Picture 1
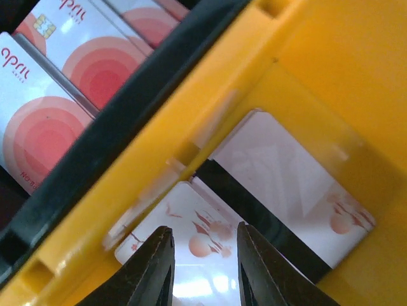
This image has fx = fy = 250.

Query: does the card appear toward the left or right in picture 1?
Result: left
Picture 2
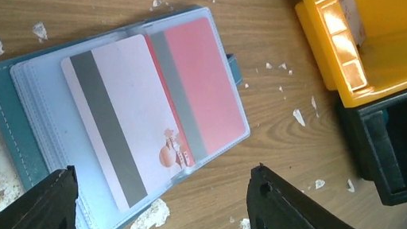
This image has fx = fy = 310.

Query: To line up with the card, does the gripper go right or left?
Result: left
